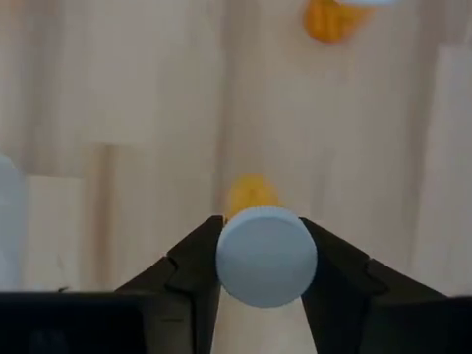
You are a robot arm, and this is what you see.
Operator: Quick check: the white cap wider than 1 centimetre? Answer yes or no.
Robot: Yes
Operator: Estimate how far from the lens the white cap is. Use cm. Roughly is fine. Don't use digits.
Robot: Eight centimetres
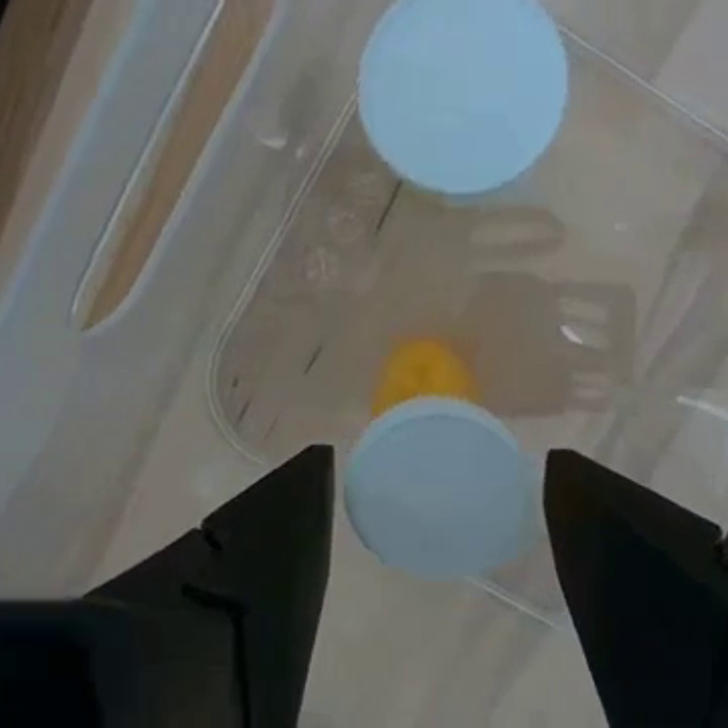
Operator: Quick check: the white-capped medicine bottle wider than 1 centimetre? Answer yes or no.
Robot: Yes
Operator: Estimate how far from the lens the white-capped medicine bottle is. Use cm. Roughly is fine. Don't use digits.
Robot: Nine centimetres
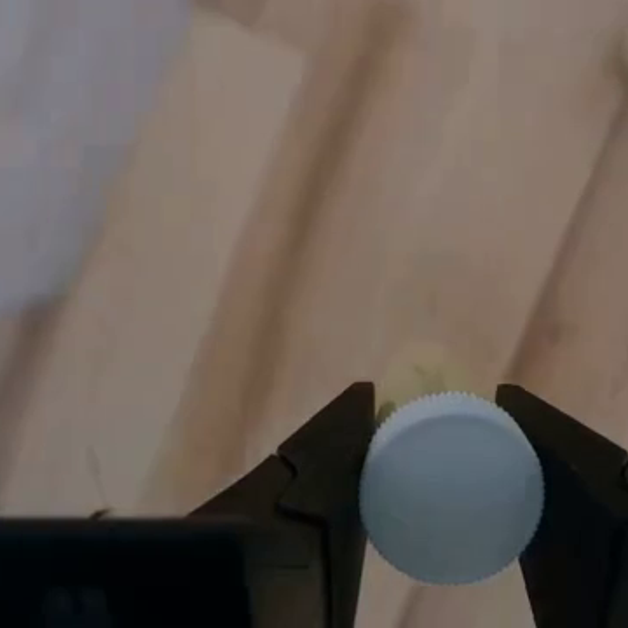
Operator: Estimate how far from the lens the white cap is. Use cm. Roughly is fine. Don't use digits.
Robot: Eight centimetres
